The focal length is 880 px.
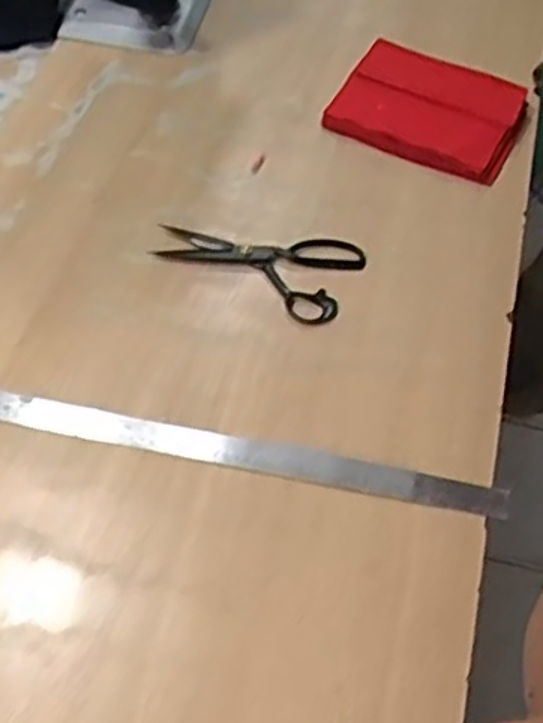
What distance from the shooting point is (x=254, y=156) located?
1.021m

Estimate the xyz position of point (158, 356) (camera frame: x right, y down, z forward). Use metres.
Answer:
(-0.112, -0.006, 0.889)

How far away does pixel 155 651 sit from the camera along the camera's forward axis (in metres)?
0.718

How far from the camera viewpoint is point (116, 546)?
75.9cm

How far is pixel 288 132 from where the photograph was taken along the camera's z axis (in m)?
1.048

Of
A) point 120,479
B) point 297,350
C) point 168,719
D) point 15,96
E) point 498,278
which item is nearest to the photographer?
point 168,719

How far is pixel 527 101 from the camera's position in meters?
1.061

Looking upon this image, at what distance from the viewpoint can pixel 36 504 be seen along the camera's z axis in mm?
779

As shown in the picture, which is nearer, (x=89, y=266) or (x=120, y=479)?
(x=120, y=479)

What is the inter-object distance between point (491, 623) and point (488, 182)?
87.0cm

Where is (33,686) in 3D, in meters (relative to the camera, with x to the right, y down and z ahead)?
(-0.185, 0.253, 0.714)

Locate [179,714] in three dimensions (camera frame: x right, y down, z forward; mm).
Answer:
(-70, 270, 695)

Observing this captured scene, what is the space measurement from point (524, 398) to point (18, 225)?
1119mm

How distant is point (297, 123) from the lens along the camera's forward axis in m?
1.059

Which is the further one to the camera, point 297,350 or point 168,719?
point 297,350

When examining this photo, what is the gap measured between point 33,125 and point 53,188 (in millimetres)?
119

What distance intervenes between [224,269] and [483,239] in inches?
11.89

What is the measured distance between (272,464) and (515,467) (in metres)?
0.967

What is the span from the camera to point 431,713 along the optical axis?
702 mm

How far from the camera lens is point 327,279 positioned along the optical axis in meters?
0.932

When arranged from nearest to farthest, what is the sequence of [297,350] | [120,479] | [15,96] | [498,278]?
[120,479], [297,350], [498,278], [15,96]

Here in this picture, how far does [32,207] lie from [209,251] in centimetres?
20.7
